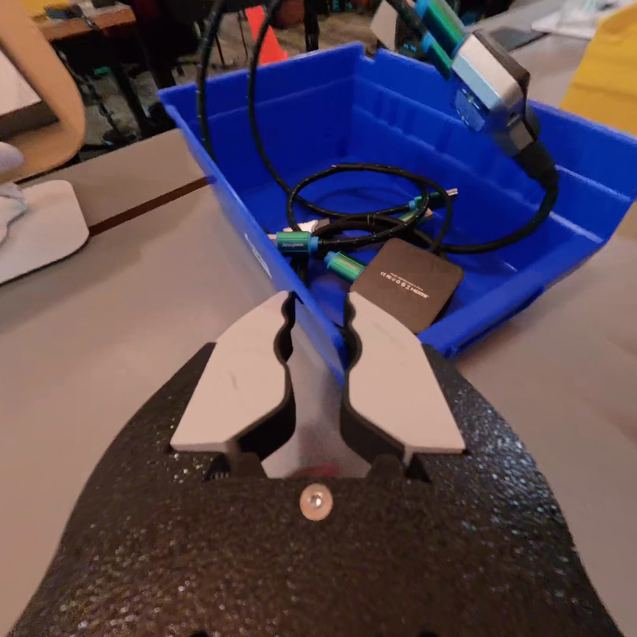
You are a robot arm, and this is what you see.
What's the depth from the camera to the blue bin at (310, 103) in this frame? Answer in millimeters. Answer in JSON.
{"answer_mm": 282}
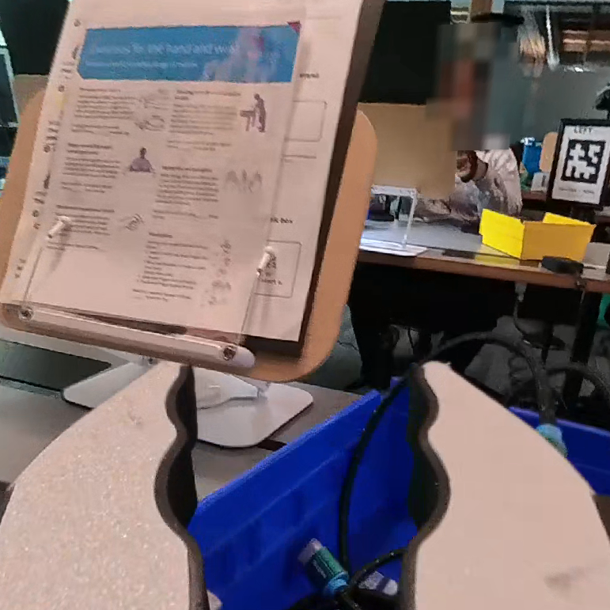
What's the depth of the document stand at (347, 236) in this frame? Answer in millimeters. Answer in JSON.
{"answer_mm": 524}
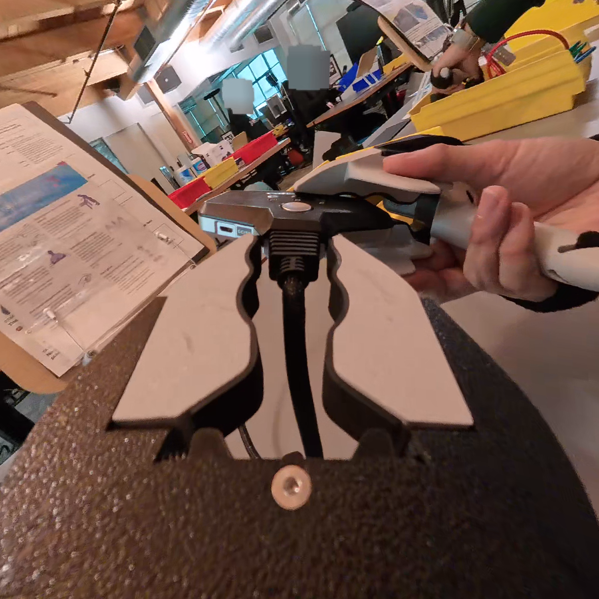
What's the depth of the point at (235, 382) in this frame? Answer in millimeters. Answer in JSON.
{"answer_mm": 71}
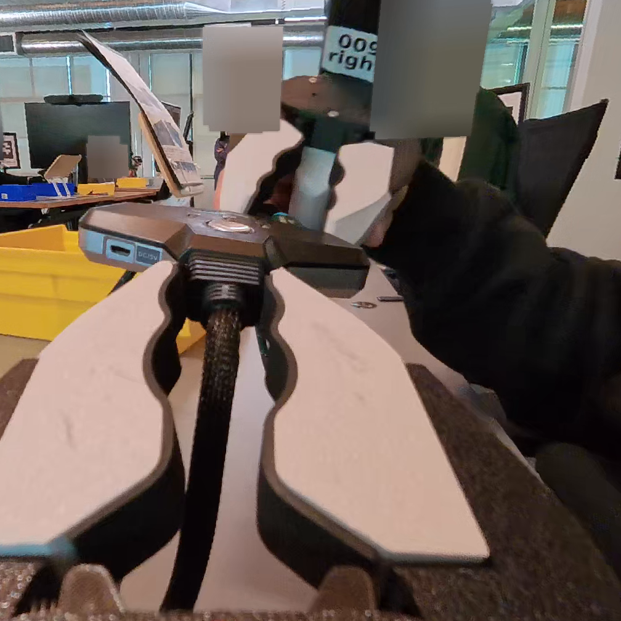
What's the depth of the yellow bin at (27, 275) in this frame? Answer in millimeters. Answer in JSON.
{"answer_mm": 466}
